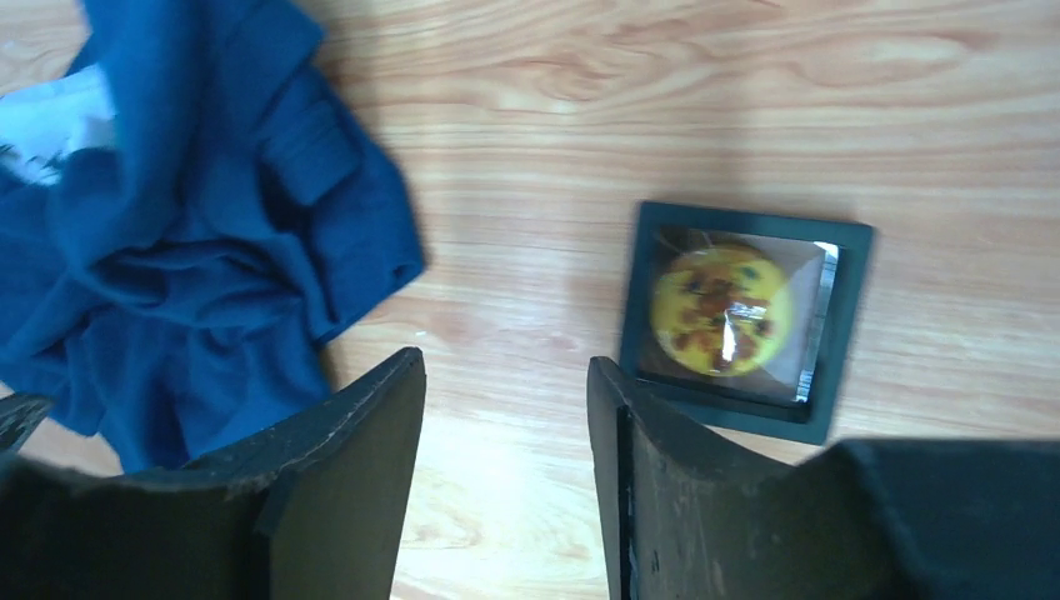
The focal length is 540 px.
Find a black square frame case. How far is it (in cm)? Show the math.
Pixel: (745, 278)
Endpoints: (628, 296), (850, 336)
Size in the image = sqrt((850 - 628)^2 + (336 - 296)^2) = 226 px
Real size ≈ 6.9 cm
Depth = focal length * real size / size in the image = 540 * 6.9 / 226 = 16.5 cm
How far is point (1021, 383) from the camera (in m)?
0.161
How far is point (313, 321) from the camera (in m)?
0.238
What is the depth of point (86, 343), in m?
0.265
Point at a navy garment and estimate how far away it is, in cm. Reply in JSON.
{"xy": [215, 240], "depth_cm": 20.9}
